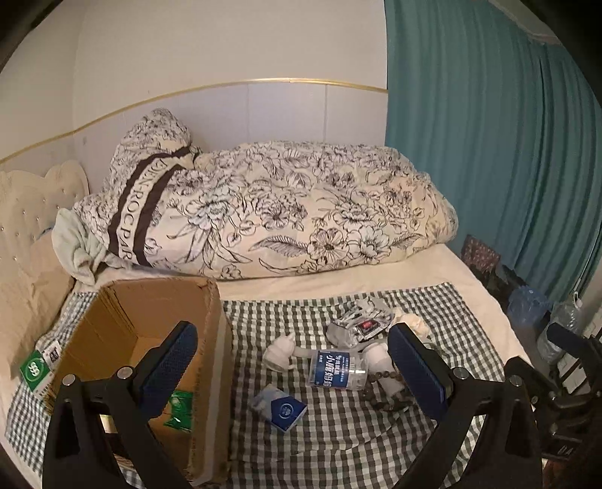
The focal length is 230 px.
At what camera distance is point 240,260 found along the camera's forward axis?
524 millimetres

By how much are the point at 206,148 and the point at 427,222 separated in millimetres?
1103

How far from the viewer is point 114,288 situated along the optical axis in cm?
32.0

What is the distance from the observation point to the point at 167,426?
0.246 m

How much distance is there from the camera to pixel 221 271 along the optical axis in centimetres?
53.0

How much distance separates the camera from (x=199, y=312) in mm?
364

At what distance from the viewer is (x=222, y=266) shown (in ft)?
1.717

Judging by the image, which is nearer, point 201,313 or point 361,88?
point 201,313

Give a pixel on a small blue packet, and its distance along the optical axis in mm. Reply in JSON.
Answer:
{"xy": [282, 408], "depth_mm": 286}

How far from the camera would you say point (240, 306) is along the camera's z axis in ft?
1.601

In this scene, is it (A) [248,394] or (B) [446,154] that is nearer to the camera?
(A) [248,394]

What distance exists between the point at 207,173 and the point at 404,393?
0.718 m

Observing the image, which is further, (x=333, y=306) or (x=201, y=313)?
(x=333, y=306)

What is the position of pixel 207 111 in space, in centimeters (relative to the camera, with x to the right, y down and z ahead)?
(-44.3, -77.1, 98.1)

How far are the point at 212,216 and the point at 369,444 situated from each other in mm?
548

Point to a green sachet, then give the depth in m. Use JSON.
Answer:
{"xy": [181, 410], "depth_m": 0.261}

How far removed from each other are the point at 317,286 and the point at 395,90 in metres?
1.170

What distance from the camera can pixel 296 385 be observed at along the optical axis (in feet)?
1.111

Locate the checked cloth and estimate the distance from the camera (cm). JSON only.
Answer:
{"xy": [339, 433], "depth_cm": 26.2}

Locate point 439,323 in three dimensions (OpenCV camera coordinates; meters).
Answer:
(0.312, 0.138, 0.405)

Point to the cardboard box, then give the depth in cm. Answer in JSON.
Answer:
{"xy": [124, 316], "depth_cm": 35.1}
